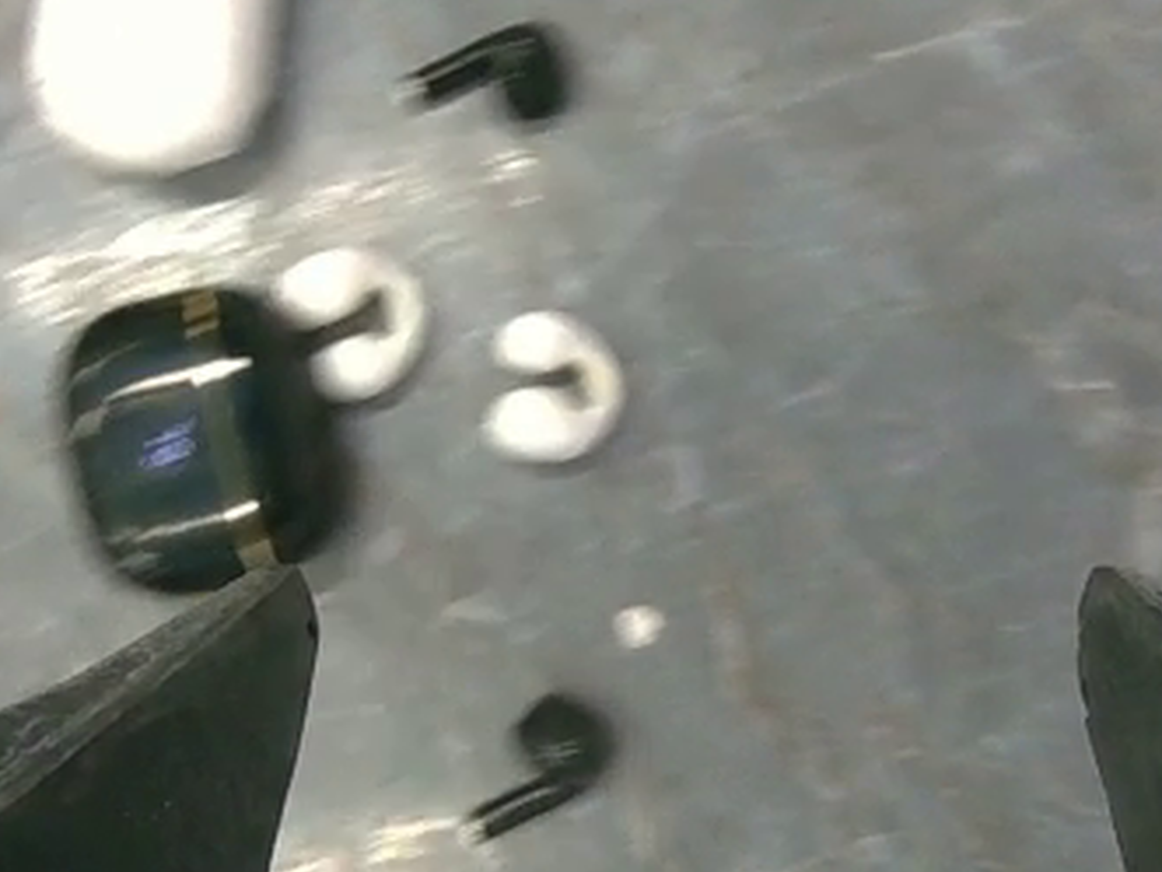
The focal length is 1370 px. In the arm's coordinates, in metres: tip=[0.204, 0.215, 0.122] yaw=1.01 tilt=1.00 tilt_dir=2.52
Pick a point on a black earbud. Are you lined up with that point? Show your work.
Black earbud: at (565, 740)
Going straight down, the gripper lands at: (646, 614)
Error right in the image ≈ -0.014 m
Error up in the image ≈ -0.023 m
Image right, in the arm's axes = (cos(yaw), sin(yaw)) = (cos(1.01), sin(1.01)) = (0.532, 0.847)
Image up, in the arm's axes = (-sin(yaw), cos(yaw)) = (-0.847, 0.532)
Move = error right * image right + error up * image up = -0.014 * (0.532, 0.847) + (-0.023) * (-0.847, 0.532) = (0.012, -0.024) m
Goal = tip + move = (0.204, 0.215) + (0.012, -0.024) = (0.216, 0.191) m
Length of the move = sqrt(0.012^2 + (-0.024)^2) = 0.027 m
Lined up (within 0.02 m)? 0.027 >= 0.02, so no
